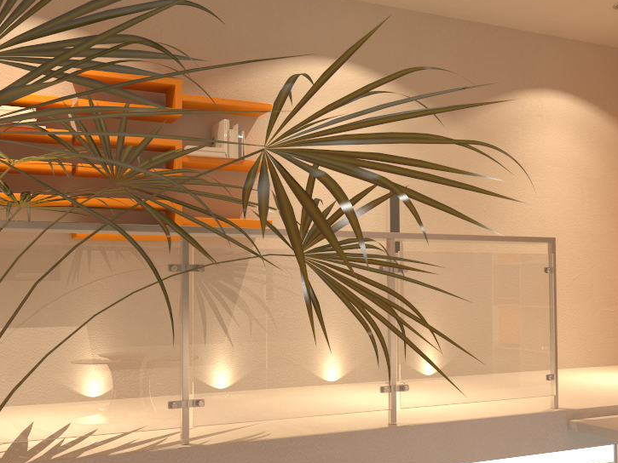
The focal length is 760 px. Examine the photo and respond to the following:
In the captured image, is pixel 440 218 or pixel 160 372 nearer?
pixel 160 372

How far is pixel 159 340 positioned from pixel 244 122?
2.11 metres

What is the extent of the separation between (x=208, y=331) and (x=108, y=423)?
1.75 ft

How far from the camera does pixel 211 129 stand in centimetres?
467

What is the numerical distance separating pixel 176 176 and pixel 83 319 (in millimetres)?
658

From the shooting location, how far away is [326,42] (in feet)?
16.7

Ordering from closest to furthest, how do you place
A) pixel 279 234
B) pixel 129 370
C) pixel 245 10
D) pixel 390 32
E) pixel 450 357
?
pixel 279 234, pixel 129 370, pixel 450 357, pixel 245 10, pixel 390 32

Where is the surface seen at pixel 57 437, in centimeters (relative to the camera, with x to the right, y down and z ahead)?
(-95, 78, 282)

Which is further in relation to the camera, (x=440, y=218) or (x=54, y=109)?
(x=440, y=218)

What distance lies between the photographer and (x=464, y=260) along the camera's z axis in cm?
371

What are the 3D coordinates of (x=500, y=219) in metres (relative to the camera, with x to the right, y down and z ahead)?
(1.43, -0.09, 5.65)

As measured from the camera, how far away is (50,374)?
9.28ft

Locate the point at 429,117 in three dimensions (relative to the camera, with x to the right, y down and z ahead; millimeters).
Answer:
(855, -814, 5428)

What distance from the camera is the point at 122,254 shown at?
9.78 feet

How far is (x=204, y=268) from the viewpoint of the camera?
3.12 m

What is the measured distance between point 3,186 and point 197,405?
1167 millimetres

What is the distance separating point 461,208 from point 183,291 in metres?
2.92

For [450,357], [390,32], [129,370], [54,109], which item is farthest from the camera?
[390,32]

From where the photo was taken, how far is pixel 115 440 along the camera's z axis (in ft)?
10.3

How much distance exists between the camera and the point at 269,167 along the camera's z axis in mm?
1825

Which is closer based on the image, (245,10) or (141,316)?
(141,316)

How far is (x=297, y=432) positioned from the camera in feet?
10.8

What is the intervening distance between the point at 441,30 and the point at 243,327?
323 centimetres
